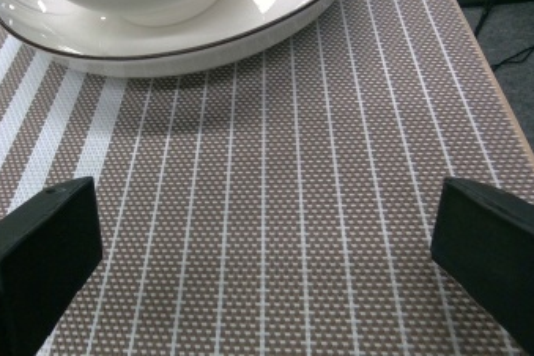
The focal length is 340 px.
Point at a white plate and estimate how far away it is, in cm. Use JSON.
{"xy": [267, 7], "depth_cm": 16.5}
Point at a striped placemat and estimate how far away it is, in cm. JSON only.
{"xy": [268, 163], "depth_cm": 12.6}
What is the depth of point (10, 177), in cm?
13.8
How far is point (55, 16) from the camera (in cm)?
17.6
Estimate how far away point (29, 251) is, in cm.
6.1
